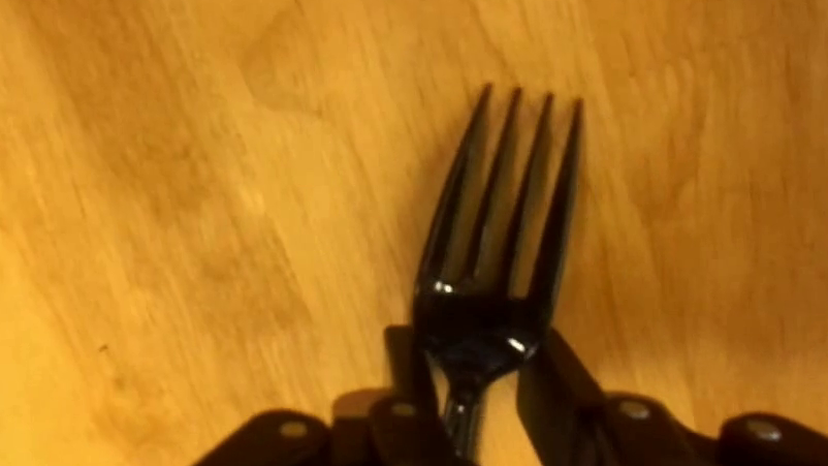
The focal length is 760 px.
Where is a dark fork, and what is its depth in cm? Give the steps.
Position in the image: (479, 324)
Edge pixels: (422, 257), (558, 286)
Span in the image = sqrt((558 - 422)**2 + (286 - 257)**2) = 139 px
Physical span ~ 2.8 cm
Distance = focal length * physical span / span in the image = 760 * 2.8 / 139 = 15.3 cm
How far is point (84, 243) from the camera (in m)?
0.196
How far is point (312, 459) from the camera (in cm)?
11.3
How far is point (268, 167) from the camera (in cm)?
17.4
